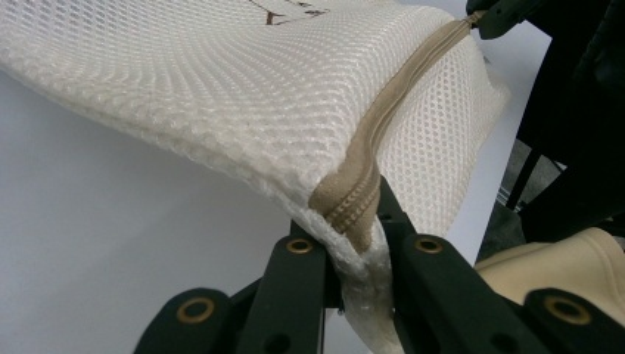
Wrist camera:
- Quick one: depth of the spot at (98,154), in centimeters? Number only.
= 12.7
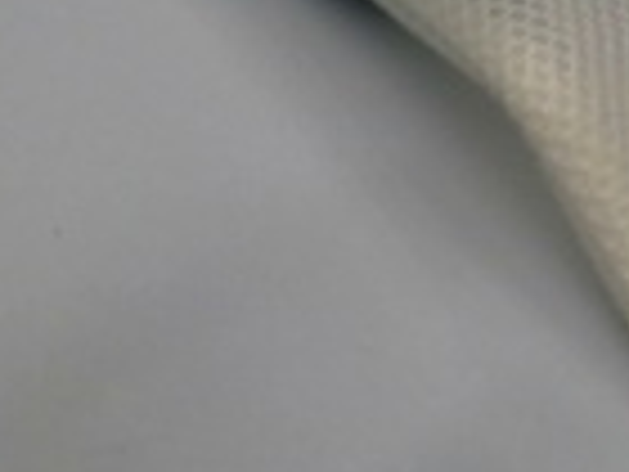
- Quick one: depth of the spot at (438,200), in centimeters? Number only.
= 20.9
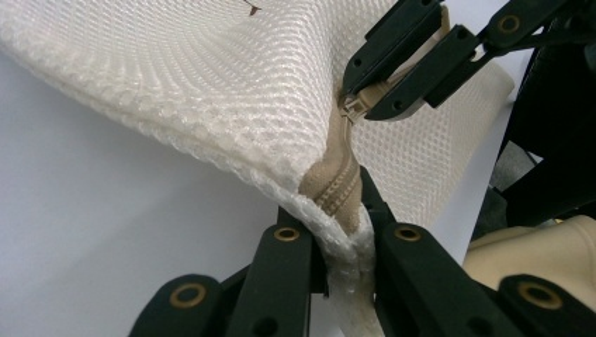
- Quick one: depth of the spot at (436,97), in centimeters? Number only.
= 9.8
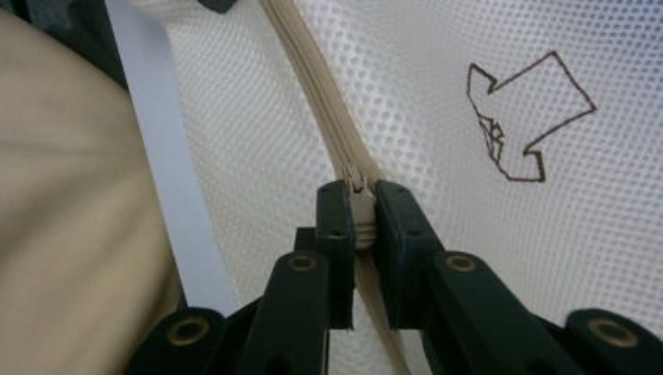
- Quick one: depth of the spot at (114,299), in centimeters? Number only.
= 19.9
